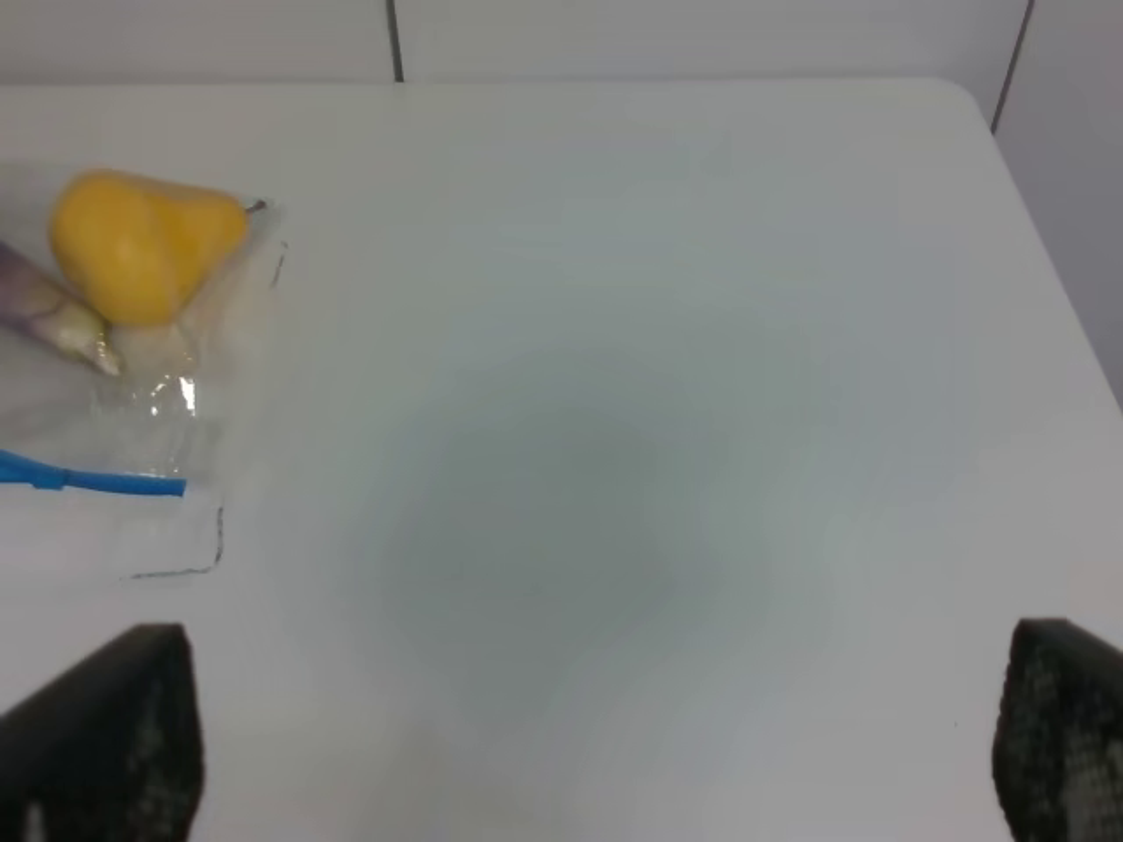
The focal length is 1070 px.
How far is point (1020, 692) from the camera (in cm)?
12.4
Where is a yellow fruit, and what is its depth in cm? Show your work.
Location: (137, 241)
Opposite edges: (50, 234), (214, 266)
Size in pixels = √((214 - 50)² + (266 - 234)²) = 167 px
True size ≈ 7.7 cm
Distance from the camera = focal length × true size / size in pixels = 1070 × 7.7 / 167 = 49.3 cm
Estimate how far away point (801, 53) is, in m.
0.711
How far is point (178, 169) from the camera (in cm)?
62.7
